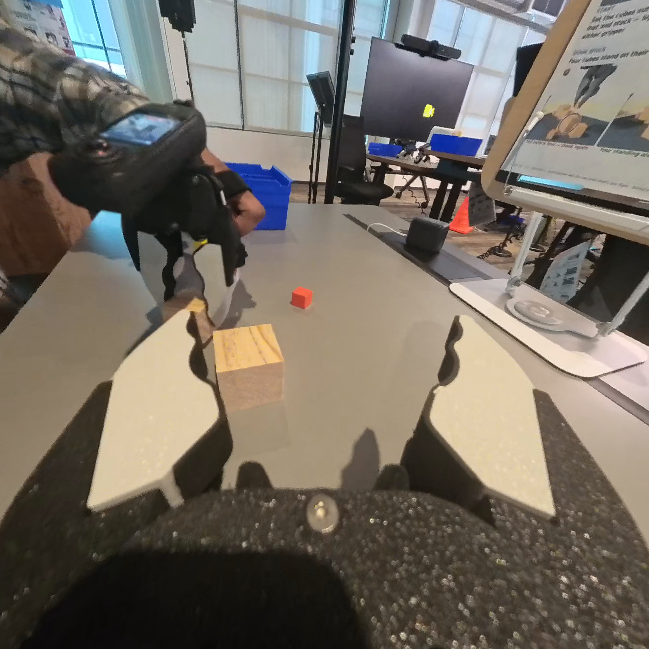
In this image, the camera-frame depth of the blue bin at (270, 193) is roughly 21.9 inches.
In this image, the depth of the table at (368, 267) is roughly 19.9 inches.
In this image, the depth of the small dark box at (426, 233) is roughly 23.0 inches.
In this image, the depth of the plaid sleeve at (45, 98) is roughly 9.7 inches.
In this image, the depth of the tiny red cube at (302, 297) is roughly 14.2 inches.
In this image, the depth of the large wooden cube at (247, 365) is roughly 8.2 inches.
